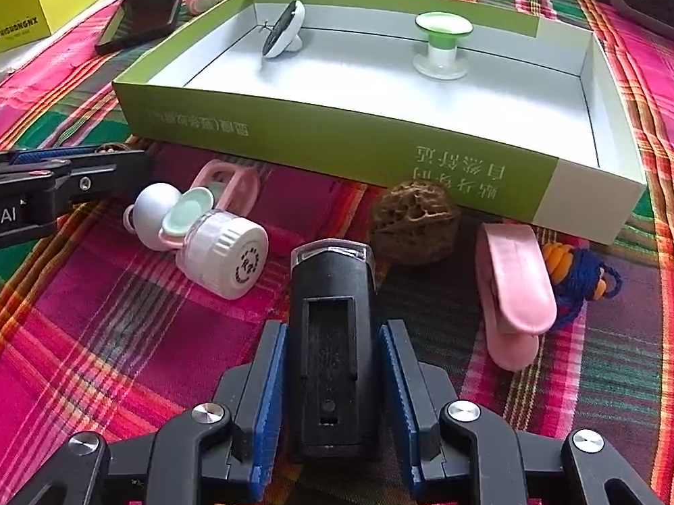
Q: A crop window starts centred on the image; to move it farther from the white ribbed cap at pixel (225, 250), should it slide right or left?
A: Right
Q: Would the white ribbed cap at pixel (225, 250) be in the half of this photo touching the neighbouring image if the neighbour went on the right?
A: No
